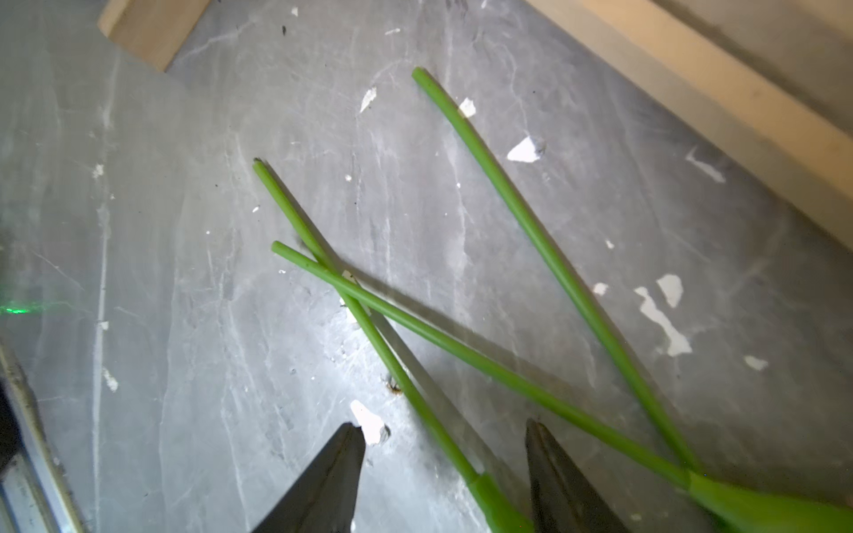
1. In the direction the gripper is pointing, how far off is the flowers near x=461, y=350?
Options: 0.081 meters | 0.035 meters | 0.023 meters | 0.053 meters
0.023 meters
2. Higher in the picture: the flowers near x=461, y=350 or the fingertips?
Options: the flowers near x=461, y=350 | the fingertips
the flowers near x=461, y=350
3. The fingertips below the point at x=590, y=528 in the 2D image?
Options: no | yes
no
